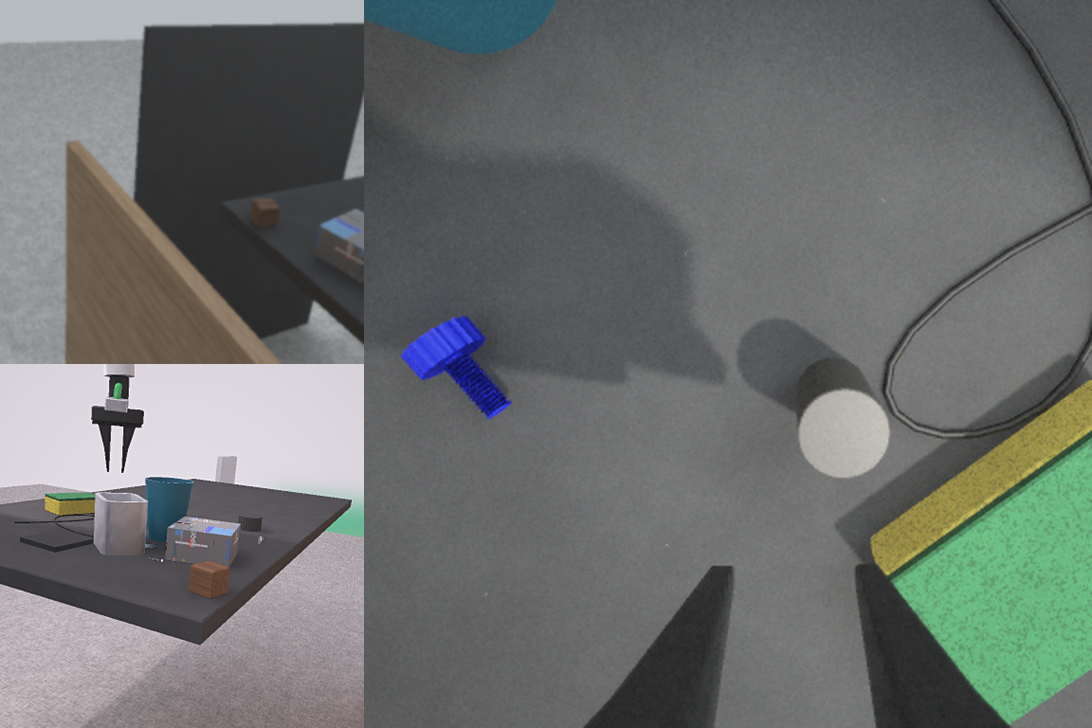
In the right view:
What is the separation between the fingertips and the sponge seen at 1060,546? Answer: 11.1 centimetres
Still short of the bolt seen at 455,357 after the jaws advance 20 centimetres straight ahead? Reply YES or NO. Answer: NO
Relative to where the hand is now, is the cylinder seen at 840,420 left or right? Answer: Right
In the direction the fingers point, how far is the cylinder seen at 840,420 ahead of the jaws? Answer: 4.6 centimetres
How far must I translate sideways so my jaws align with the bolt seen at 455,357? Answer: Left 11.5 centimetres
